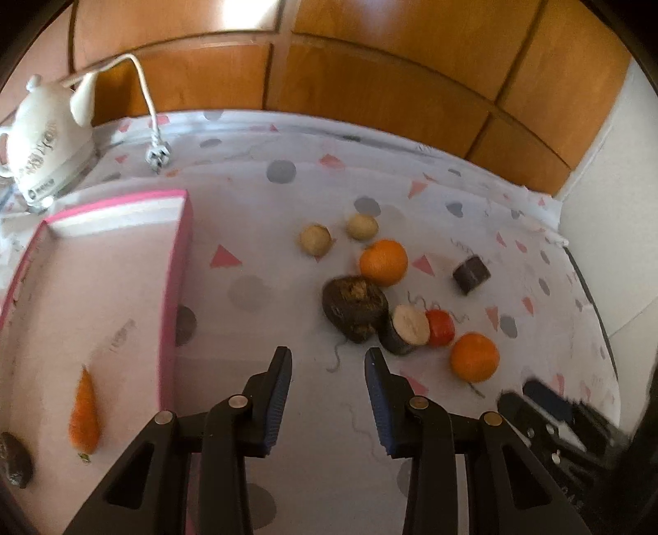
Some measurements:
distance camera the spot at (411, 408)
Estimated at 2.8 in.
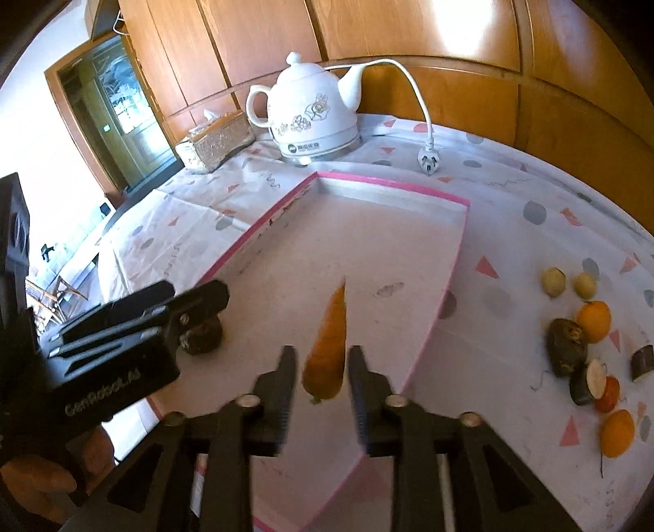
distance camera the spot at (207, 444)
Estimated at 2.4 in.
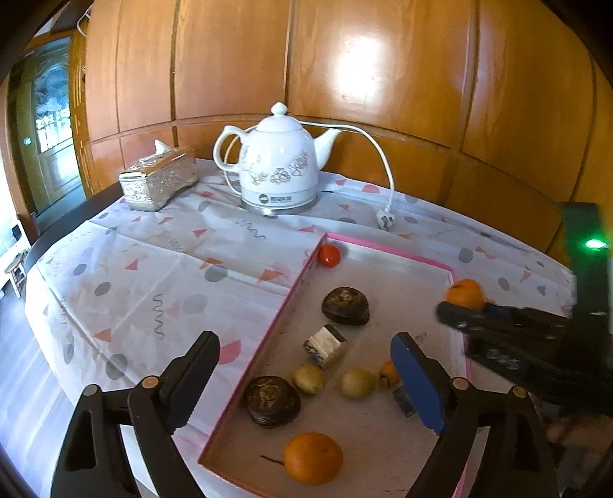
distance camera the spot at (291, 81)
Estimated at 15.7 in.
